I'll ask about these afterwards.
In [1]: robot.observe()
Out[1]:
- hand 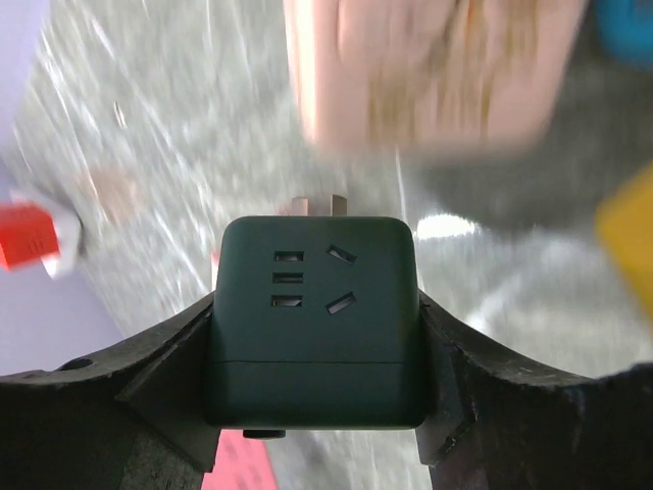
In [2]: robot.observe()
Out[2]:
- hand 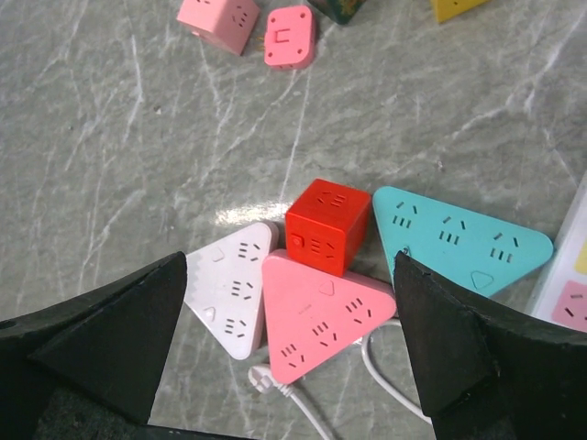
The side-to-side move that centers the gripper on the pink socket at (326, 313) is 29mm to the right.
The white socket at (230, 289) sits 254mm from the gripper's fingertips.
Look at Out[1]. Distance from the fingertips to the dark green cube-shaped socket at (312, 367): 52mm.
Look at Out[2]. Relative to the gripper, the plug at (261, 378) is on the left.
